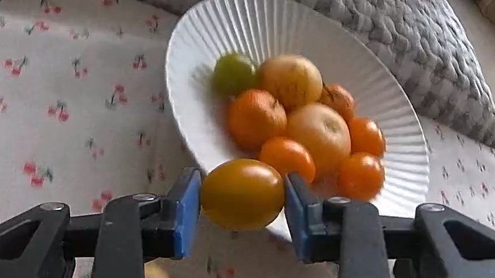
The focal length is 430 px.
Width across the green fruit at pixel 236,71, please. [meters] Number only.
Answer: 0.028
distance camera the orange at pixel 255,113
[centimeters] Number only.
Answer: 25.6
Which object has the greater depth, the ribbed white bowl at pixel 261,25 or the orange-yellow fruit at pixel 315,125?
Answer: ribbed white bowl
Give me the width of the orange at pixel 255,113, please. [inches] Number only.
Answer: 1.4
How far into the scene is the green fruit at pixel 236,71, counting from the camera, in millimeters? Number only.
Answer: 273
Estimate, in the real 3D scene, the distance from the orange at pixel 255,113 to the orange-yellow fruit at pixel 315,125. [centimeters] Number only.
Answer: 4.1
